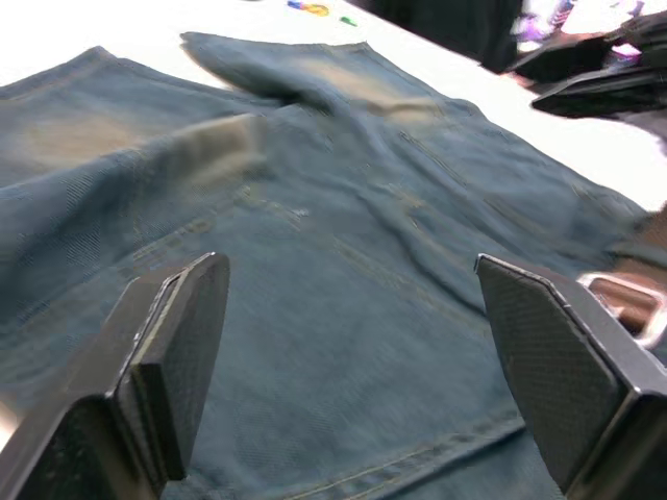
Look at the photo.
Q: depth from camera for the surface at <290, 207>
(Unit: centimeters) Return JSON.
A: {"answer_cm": 25.3}
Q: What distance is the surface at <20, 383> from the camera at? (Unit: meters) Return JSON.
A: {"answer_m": 0.142}
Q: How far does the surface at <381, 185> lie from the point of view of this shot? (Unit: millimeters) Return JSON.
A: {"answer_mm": 297}
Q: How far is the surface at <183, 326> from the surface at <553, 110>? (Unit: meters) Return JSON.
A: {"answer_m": 0.331}
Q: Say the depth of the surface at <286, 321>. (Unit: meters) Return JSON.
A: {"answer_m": 0.191}
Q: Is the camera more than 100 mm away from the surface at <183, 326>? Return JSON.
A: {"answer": false}
